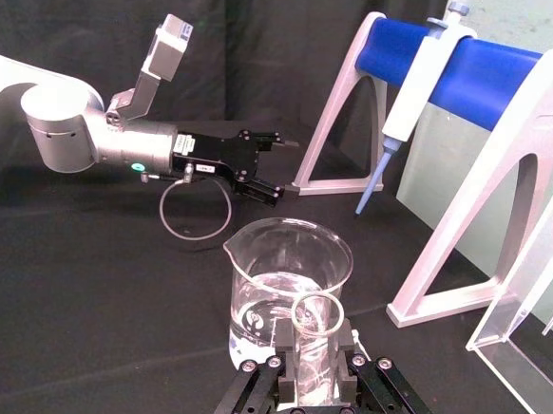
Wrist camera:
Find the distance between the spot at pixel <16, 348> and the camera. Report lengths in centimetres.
32.0 centimetres
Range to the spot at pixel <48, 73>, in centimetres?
42.1 centimetres
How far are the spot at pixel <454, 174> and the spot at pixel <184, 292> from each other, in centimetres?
71.1 centimetres
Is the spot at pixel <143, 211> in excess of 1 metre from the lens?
no
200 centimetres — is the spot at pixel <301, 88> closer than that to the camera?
yes
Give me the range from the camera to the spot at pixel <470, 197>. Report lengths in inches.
12.8 inches
